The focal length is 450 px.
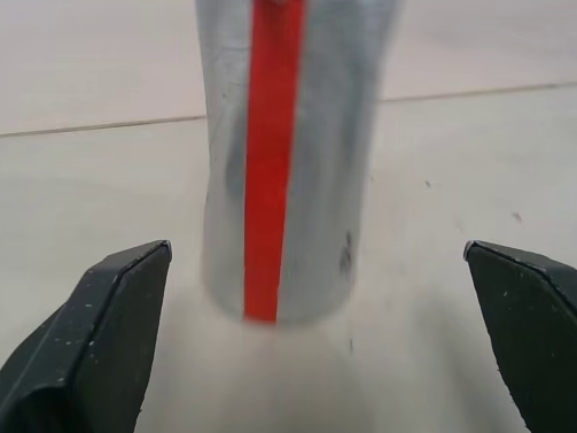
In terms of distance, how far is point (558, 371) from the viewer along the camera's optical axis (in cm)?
7.2

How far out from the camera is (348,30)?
3.70 inches

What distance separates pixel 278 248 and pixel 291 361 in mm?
34

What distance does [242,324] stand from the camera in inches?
5.40

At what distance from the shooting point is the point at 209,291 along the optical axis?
14.6 cm

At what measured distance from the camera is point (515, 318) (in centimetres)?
8.5

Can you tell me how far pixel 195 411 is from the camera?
0.370 feet

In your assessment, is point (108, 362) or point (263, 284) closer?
point (108, 362)

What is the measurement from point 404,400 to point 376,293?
1.51 inches

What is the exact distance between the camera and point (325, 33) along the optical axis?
0.303 feet

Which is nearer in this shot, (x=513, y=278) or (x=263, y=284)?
(x=513, y=278)

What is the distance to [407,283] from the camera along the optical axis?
0.498 ft

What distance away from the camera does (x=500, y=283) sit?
9.0 cm

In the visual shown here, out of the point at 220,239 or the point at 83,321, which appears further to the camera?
the point at 220,239

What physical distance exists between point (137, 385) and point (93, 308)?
19 mm

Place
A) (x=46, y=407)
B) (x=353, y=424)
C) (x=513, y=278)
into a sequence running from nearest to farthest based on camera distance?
(x=46, y=407), (x=513, y=278), (x=353, y=424)

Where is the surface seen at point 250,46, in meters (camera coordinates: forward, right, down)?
(0.094, -0.008, -0.035)

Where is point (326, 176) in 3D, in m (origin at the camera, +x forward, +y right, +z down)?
(0.113, 0.009, -0.010)

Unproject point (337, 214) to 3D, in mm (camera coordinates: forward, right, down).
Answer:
(123, 13, -1)

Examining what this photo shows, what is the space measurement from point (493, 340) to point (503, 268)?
0.02 meters

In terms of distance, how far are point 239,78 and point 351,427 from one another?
89 millimetres

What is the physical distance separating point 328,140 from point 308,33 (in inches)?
1.00

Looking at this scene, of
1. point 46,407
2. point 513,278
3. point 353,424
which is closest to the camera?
point 46,407
